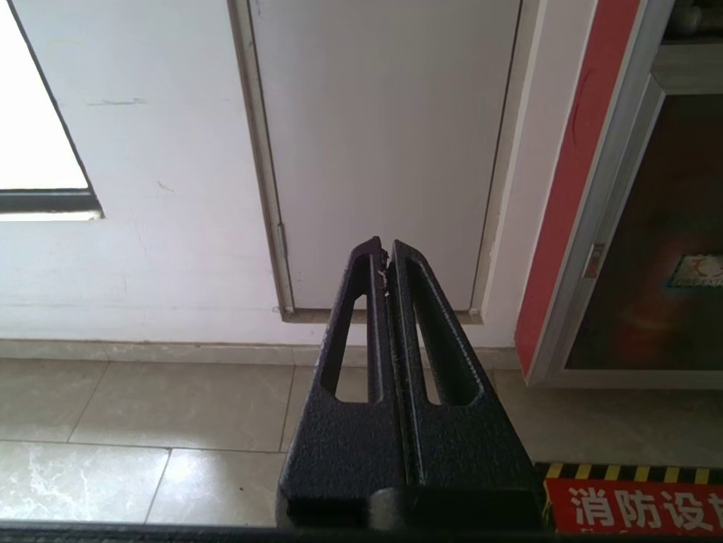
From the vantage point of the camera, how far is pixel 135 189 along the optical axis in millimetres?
1145

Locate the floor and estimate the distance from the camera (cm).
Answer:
[47, 422], 138.4 cm

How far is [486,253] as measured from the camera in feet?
4.15

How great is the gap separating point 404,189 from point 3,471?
1304 millimetres

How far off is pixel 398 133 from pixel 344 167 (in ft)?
0.47

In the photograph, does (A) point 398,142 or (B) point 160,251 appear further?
(B) point 160,251

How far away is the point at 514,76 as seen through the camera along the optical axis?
98.1cm

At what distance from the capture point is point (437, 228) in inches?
47.98

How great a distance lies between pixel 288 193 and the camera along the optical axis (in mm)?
1169

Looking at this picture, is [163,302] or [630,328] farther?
[163,302]

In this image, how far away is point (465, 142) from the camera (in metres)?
1.07

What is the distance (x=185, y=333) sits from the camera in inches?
57.89

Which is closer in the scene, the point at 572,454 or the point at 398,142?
the point at 398,142

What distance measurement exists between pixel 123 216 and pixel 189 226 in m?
0.17

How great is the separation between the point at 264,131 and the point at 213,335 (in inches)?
26.89

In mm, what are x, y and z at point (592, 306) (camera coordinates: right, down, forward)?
(501, 76, 1079)

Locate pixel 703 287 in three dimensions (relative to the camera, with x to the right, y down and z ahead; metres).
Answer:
(0.708, 0.033, 1.037)

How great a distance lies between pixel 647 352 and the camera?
46.17 inches
